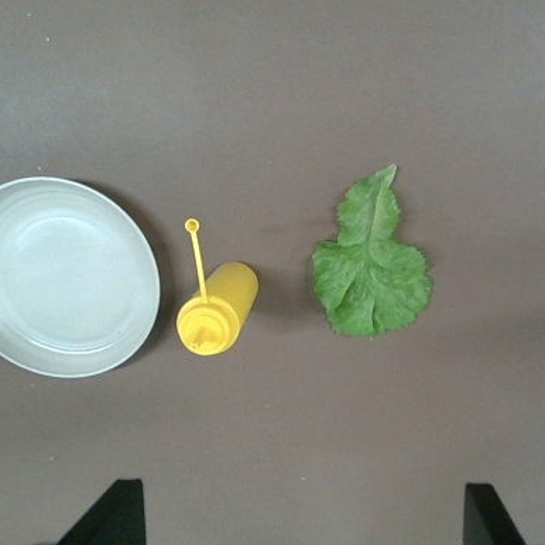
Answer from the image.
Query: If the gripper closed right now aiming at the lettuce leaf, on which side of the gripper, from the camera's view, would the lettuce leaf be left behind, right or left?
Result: right
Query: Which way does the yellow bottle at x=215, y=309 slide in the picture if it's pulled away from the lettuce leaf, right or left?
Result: left
